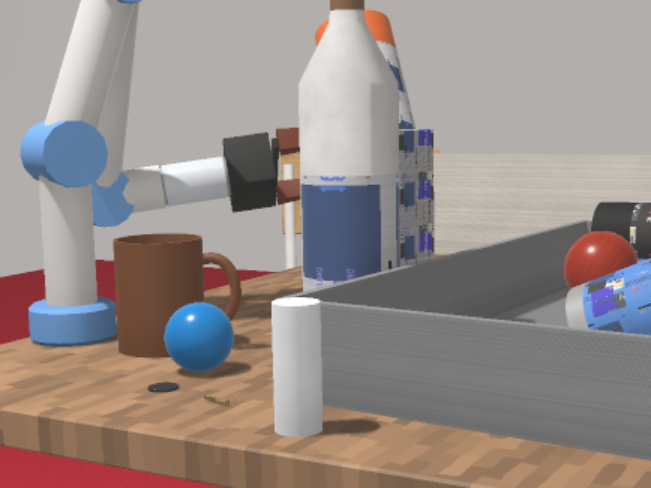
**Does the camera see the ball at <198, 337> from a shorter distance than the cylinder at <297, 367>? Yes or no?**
no

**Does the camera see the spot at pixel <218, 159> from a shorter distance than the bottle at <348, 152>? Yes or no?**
no

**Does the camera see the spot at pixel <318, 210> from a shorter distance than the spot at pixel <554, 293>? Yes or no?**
yes

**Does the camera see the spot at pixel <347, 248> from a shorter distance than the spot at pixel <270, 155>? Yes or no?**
yes

